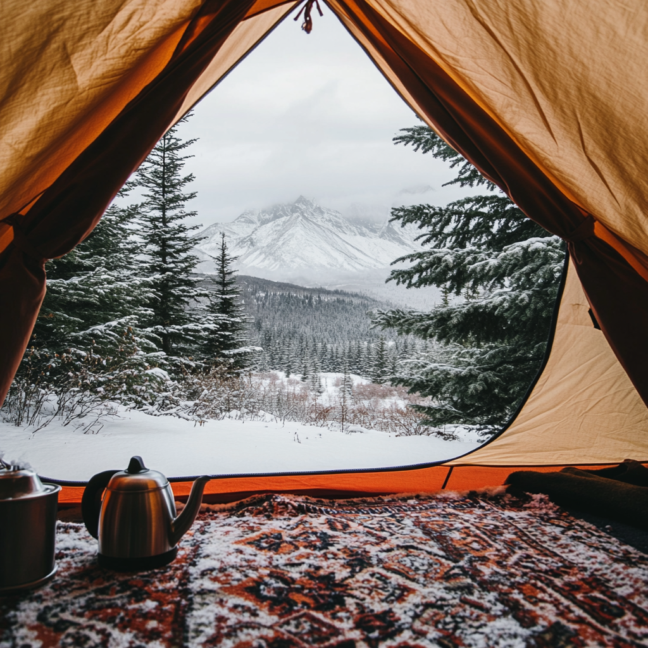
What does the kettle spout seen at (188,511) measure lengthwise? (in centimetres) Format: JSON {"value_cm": 13.7}
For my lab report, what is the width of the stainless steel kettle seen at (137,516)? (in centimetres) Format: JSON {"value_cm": 19.7}
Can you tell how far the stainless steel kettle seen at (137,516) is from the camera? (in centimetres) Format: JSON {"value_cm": 91.2}
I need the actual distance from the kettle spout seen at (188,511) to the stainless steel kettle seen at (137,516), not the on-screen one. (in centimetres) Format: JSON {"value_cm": 8.6}
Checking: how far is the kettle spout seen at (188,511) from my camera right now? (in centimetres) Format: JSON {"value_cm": 95.0}
